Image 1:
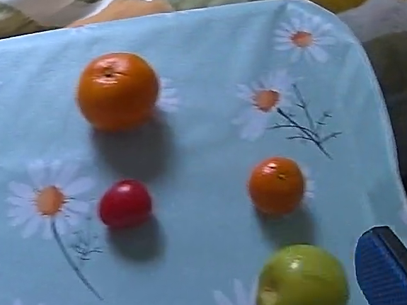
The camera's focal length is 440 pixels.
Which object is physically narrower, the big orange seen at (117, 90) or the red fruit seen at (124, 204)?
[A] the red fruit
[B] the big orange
[A]
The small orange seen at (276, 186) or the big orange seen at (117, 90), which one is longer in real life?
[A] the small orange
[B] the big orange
[B]
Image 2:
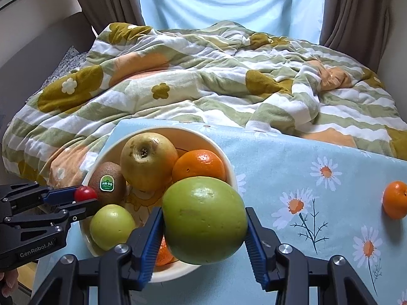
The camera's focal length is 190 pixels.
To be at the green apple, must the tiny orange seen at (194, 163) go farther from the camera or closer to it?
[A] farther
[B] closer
[B]
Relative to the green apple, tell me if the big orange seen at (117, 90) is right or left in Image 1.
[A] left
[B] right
[A]
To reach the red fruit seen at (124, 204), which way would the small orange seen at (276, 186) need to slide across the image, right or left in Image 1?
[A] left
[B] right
[A]
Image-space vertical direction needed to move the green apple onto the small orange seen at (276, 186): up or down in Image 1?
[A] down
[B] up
[B]
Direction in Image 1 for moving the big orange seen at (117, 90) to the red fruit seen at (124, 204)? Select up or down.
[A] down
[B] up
[A]
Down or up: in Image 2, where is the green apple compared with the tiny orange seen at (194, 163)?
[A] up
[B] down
[B]
